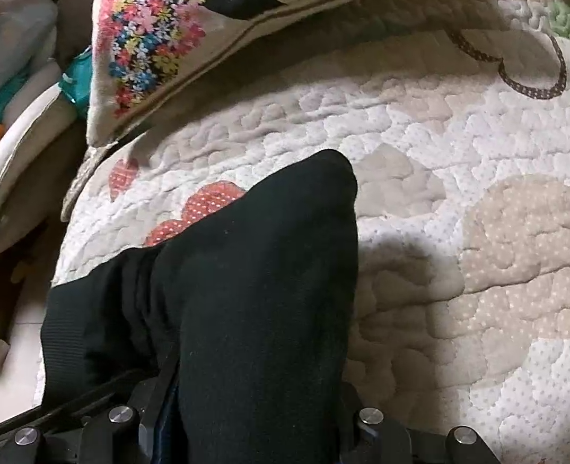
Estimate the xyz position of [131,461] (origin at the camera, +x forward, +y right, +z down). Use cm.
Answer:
(5.7, -3.5, 5.4)

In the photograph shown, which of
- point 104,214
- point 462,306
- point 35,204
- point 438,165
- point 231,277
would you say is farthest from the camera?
point 35,204

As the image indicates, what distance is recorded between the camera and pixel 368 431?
0.234ft

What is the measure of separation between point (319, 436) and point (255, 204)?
0.284 feet

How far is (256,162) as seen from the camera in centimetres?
23.4

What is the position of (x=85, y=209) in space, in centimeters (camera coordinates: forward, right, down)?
(30.5, -21.2, -2.8)

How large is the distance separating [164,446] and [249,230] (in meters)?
0.08

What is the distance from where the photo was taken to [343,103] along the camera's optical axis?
228 mm

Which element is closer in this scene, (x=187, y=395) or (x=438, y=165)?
(x=187, y=395)

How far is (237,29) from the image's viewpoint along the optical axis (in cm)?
19.9

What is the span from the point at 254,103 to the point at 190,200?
92 millimetres

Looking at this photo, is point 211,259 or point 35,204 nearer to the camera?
point 211,259

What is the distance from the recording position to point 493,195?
0.534ft

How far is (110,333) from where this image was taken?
0.12m

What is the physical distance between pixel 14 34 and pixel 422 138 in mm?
683

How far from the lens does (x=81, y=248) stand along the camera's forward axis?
26.9cm

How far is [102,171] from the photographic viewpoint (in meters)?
0.31
